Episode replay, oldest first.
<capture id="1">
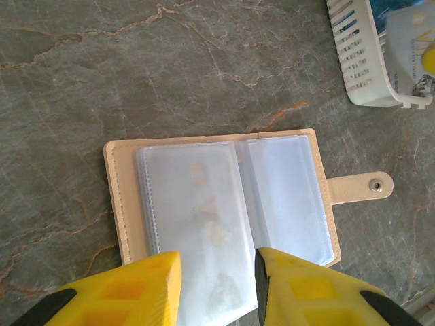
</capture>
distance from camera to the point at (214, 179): 14.6 centimeters
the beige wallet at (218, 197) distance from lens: 14.5 centimeters
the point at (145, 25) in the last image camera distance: 15.3 centimeters
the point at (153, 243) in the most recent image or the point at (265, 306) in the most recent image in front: The point at (265, 306) in the most recent image
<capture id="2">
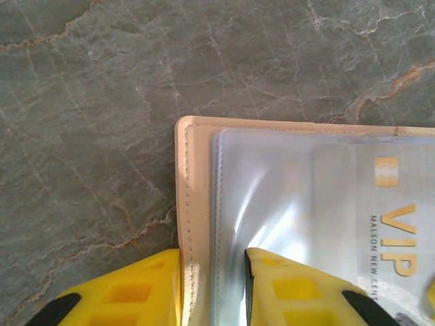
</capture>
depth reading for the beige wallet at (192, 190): 9.4 centimeters
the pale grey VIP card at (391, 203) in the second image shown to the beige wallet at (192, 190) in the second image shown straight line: 8.0 centimeters
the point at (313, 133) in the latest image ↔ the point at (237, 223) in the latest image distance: 4.7 centimeters
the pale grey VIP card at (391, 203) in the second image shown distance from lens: 10.6 centimeters
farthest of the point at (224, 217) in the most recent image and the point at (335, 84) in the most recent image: The point at (335, 84) in the most recent image
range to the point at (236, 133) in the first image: 17.6 centimeters
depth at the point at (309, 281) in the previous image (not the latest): 7.0 centimeters
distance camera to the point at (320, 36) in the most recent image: 12.0 centimeters
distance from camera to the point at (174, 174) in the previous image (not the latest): 13.2 centimeters
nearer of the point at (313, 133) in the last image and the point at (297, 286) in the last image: The point at (297, 286) in the last image
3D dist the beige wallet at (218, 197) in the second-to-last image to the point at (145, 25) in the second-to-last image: 10.7 centimeters
